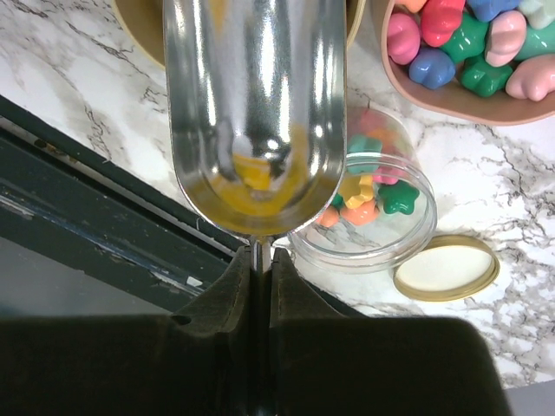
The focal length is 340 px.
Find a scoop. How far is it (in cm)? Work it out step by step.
Position in the image: (251, 113)
Edge pixels: (169, 119), (345, 119)
Apparent span = 345 - 169 = 176 px
Real span: about 6.2 cm
Depth = focal length * real span / apparent span = 340 * 6.2 / 176 = 12.0 cm
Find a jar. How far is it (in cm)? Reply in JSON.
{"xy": [390, 204], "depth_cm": 20.4}
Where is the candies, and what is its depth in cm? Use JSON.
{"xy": [364, 195], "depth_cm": 19.4}
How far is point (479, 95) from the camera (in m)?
0.171
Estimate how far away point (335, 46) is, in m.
0.115
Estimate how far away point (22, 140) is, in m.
0.253
